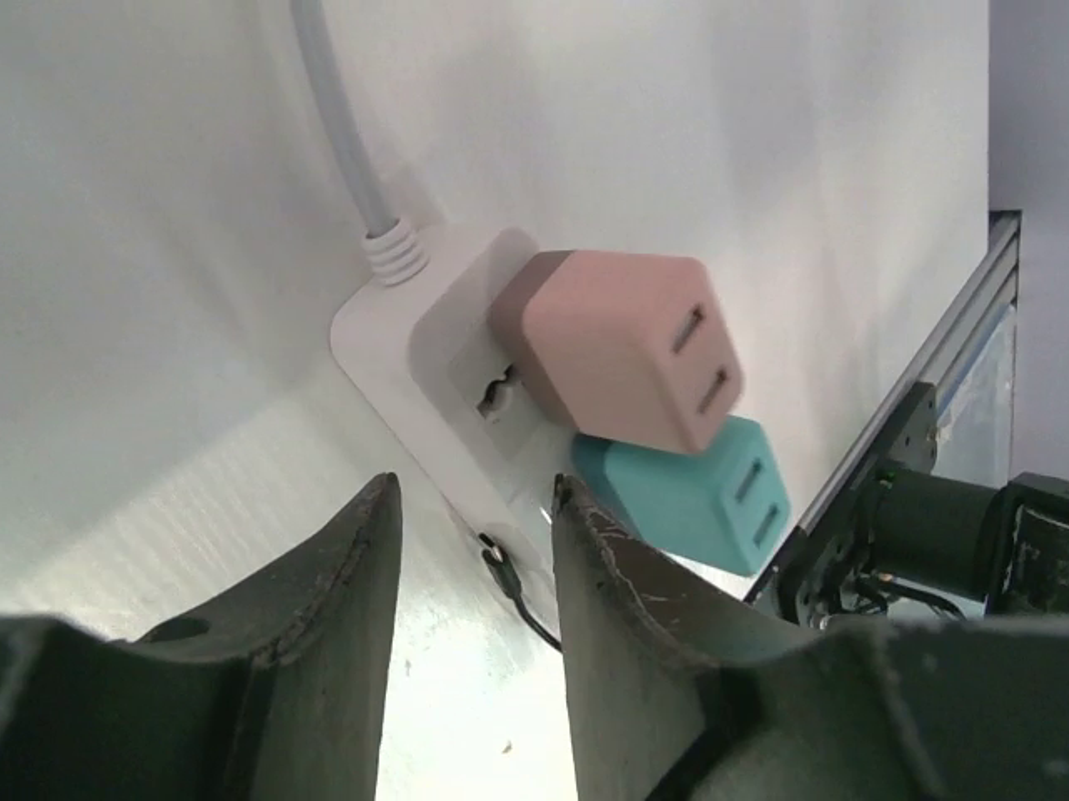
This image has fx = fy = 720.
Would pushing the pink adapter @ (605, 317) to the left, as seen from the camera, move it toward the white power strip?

Yes.

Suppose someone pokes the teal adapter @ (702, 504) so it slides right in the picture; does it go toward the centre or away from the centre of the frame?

Away from the centre.

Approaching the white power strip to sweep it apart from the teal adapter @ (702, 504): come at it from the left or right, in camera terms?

Right.

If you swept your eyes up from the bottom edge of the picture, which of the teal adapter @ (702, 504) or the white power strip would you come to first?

The teal adapter.

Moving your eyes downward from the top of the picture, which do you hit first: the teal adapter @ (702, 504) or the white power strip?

The white power strip.

